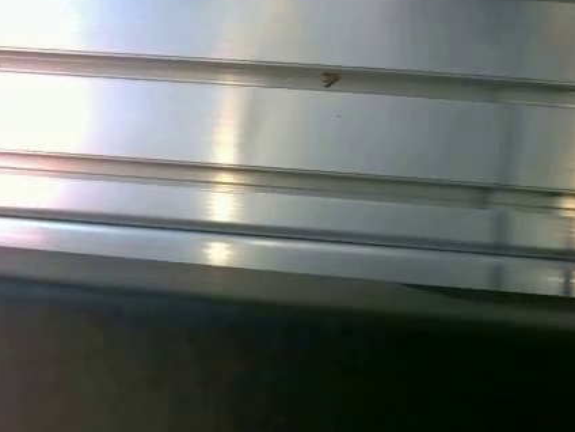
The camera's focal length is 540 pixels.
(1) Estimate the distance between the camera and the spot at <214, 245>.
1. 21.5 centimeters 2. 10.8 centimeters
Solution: 1. 21.5 centimeters
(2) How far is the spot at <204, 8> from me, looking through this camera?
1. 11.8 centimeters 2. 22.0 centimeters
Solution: 2. 22.0 centimeters
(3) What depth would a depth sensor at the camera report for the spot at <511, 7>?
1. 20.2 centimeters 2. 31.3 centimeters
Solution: 1. 20.2 centimeters
